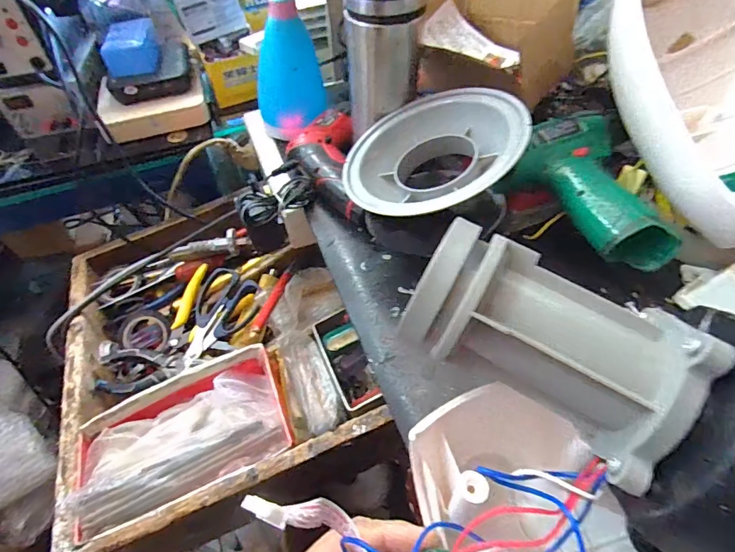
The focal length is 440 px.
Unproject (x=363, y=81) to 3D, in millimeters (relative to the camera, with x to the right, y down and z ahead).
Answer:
(-4, -188, 415)

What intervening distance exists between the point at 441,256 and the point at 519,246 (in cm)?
4.4

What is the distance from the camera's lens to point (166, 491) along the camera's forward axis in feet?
1.369

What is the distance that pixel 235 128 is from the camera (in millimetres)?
648

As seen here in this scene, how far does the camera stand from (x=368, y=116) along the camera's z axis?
437mm

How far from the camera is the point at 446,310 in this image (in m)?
0.192

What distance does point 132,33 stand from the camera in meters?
0.547

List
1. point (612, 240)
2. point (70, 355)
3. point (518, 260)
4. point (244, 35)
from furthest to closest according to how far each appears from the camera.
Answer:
1. point (244, 35)
2. point (70, 355)
3. point (612, 240)
4. point (518, 260)

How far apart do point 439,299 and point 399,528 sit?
147 mm

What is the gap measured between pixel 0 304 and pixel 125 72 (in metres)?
0.536

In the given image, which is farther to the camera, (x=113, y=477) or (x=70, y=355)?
(x=70, y=355)

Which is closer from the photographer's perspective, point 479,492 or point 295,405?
point 479,492

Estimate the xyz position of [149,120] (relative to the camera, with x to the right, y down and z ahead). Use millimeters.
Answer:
(-284, -203, 545)

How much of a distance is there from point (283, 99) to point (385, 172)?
0.606 feet

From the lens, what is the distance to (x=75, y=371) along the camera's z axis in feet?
1.616

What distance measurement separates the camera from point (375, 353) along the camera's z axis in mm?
369

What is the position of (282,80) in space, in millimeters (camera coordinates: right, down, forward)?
(-99, -227, 490)

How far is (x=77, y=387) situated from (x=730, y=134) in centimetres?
70.1

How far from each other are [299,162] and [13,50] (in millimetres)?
389

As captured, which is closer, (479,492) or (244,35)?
(479,492)

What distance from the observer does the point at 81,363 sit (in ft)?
1.666

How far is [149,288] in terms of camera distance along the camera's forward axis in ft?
1.922

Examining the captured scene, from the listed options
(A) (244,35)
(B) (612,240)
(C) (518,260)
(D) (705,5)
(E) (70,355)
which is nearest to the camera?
(C) (518,260)
